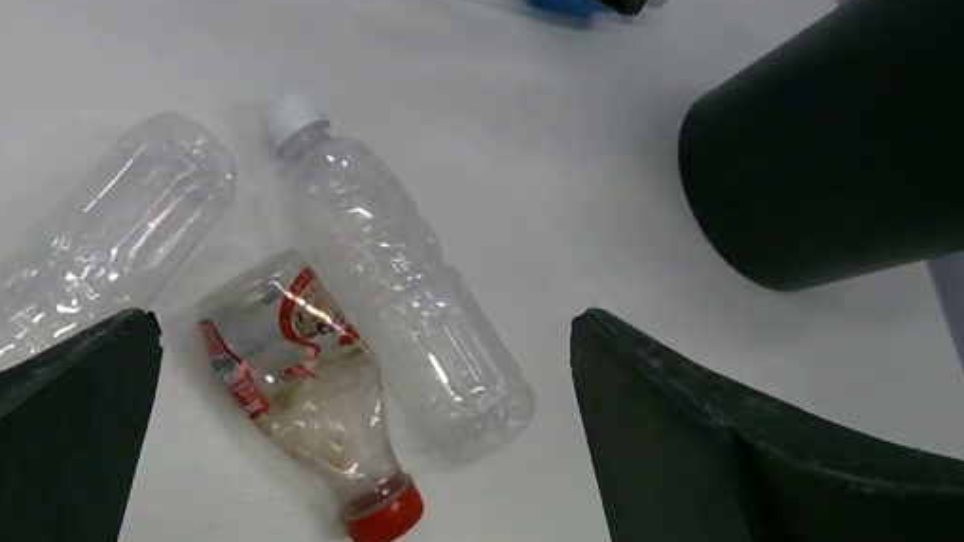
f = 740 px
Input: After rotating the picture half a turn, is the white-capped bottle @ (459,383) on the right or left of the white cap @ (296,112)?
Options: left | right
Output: left
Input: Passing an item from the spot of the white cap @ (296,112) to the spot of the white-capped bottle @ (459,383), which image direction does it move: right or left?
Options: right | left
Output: right
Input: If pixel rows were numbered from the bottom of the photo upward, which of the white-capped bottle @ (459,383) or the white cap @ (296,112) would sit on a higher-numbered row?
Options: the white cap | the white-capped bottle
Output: the white cap
